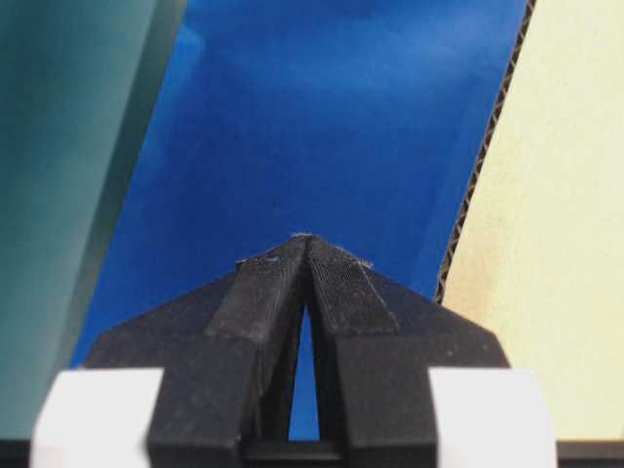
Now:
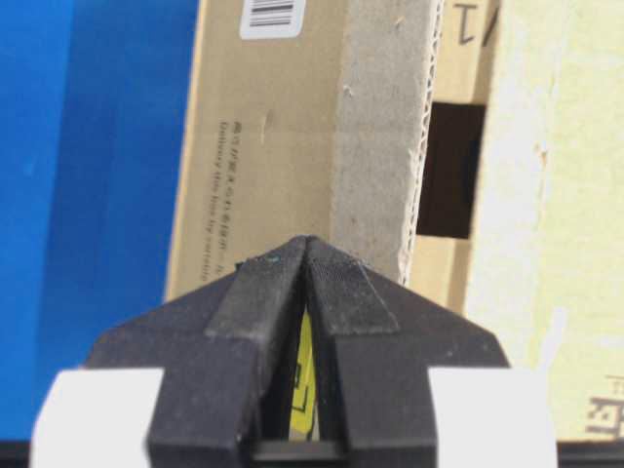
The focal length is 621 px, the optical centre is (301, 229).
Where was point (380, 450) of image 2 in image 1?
on the gripper
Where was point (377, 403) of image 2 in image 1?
on the gripper
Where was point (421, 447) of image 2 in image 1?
on the gripper
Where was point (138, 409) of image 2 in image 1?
on the gripper
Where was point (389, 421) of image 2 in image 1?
on the gripper
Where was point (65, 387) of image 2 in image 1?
on the gripper
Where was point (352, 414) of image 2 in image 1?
on the gripper
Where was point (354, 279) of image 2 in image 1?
on the gripper
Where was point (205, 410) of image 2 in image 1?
on the gripper
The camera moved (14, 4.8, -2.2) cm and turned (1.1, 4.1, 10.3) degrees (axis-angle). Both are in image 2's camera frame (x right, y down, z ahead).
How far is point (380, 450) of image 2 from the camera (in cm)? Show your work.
Match in image 1: it moves with the camera, so can't triangulate
Depth by eye ≈ 6.2 cm
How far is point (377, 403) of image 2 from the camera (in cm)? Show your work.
Match in image 1: it moves with the camera, so can't triangulate
Depth by eye ≈ 6.7 cm
